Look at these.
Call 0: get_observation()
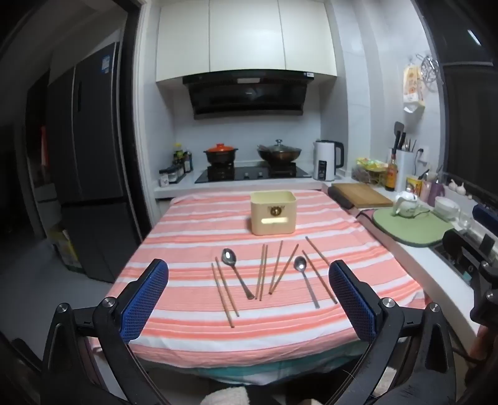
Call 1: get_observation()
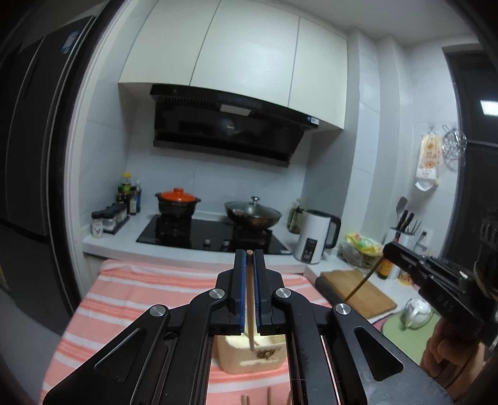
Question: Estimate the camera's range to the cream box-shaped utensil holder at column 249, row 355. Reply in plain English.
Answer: That's 30.4 cm.

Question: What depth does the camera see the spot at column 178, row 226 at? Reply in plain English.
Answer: Its depth is about 94.2 cm.

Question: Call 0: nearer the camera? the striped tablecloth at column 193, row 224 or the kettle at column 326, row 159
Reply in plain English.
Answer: Looks like the striped tablecloth.

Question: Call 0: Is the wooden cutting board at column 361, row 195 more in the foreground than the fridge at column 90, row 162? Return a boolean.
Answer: True

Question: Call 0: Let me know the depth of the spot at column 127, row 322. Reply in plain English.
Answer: 6.0 cm, roughly.

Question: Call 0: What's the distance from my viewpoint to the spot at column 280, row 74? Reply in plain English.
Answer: I'd estimate 104.1 cm.

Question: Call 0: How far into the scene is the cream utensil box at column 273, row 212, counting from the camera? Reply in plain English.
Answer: The cream utensil box at column 273, row 212 sits about 65.4 cm away.

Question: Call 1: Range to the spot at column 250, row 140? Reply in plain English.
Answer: Close to 109.7 cm.

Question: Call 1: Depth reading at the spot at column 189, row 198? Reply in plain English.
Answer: 95.3 cm, roughly.

